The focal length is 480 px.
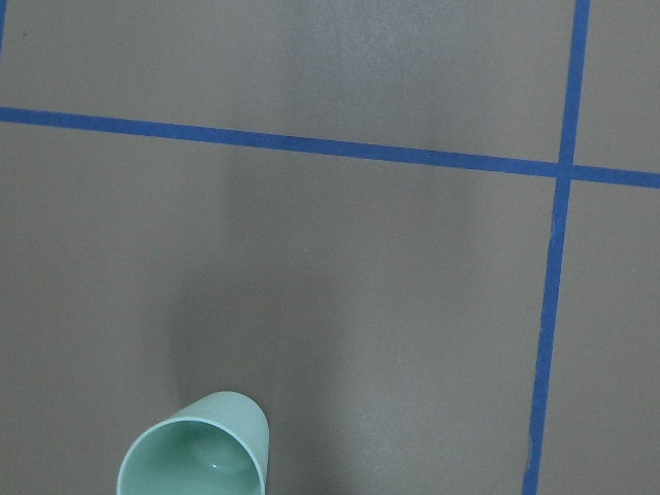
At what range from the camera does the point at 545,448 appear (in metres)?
0.324

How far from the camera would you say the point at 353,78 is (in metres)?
0.327

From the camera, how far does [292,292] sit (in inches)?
12.86

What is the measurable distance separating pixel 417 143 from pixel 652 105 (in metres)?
0.162

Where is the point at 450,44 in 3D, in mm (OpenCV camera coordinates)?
(82, -138, 326)

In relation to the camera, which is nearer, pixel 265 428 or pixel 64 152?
pixel 265 428

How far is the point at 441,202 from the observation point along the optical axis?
1.067ft

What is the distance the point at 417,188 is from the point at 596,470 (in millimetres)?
228

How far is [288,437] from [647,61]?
1.167 ft

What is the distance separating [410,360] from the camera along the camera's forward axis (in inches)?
12.80

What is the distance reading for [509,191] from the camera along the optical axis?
1.065 ft

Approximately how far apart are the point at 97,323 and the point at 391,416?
0.212 metres

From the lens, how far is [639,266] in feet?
1.059

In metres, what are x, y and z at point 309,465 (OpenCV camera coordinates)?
(-0.014, 0.151, 0.325)

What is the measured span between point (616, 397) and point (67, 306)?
38.2 centimetres

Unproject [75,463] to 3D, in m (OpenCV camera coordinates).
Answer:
(-0.176, 0.151, 0.328)

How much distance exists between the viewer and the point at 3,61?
331 mm

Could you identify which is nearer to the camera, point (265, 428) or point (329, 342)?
point (265, 428)

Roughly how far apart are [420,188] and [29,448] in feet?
1.067

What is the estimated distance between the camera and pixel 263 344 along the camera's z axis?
1.072 ft
